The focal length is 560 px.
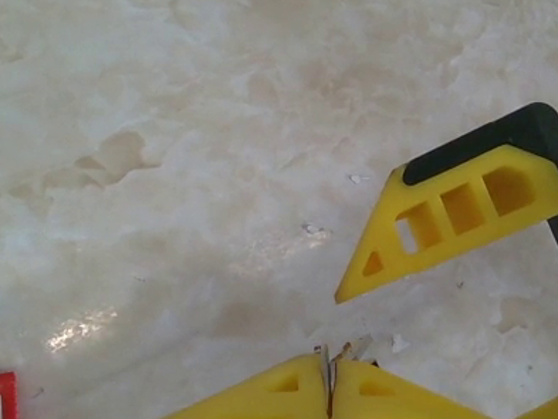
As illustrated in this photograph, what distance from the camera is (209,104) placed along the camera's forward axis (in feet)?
1.171

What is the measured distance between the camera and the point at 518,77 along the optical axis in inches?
19.01

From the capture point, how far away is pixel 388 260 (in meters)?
0.137

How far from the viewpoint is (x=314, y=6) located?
407 mm

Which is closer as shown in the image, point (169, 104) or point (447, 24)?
point (169, 104)

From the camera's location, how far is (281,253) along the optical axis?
0.355 meters

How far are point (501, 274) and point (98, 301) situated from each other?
0.961 ft

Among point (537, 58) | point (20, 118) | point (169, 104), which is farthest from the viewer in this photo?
point (537, 58)

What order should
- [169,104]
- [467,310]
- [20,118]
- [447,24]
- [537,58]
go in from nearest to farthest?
[20,118]
[169,104]
[467,310]
[447,24]
[537,58]

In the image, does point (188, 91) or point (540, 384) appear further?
point (540, 384)

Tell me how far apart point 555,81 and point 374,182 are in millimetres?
246

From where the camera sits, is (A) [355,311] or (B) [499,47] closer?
(A) [355,311]

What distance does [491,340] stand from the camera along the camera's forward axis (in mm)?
406

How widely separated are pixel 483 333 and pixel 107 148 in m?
0.289

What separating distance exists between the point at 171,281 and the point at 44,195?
0.082 meters

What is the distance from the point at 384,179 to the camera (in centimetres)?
39.9

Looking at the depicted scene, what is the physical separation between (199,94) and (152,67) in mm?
32

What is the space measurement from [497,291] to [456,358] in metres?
0.066

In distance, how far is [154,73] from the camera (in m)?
0.347

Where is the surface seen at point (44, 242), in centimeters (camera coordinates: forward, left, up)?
(30.3, 12.2, -1.7)

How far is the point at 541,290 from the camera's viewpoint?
43.7 cm

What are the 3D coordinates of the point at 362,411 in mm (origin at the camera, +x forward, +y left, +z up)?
(74, -11, -26)

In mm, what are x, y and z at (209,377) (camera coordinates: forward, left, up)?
(321, 38, -94)
